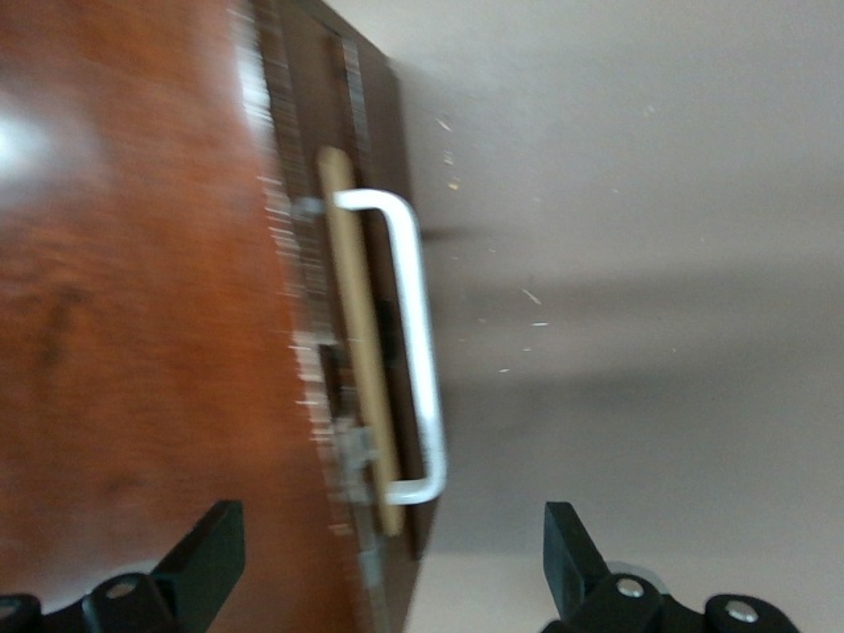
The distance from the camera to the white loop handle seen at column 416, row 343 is 245 millimetres.
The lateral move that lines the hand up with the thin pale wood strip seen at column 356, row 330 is 23 millimetres to the left.
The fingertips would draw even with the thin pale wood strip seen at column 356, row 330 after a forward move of 83 millimetres.
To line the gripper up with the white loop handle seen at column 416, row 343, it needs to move 5 millimetres to the right.
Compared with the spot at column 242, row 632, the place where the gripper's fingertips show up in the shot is higher.
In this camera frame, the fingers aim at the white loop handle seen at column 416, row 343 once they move up.
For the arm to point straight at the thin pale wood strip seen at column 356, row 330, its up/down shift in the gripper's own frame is 51 millimetres up.
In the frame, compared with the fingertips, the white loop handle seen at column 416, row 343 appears higher.
